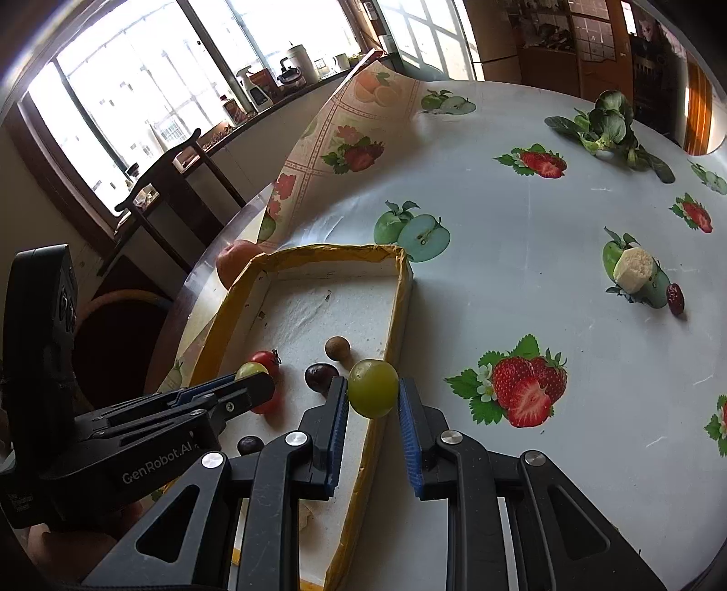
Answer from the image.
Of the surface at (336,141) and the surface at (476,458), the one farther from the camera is the surface at (336,141).
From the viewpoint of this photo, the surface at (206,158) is 85.4 cm away.
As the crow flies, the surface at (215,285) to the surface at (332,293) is 30.8 cm.
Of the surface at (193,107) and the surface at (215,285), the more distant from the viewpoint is the surface at (193,107).
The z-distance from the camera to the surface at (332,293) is 29.1 cm.
